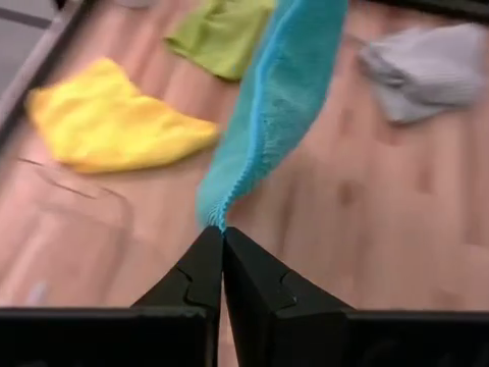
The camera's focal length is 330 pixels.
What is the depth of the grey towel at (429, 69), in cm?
54.2
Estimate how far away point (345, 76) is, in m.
0.534
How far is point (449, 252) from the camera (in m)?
0.425
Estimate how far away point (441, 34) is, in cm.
54.9
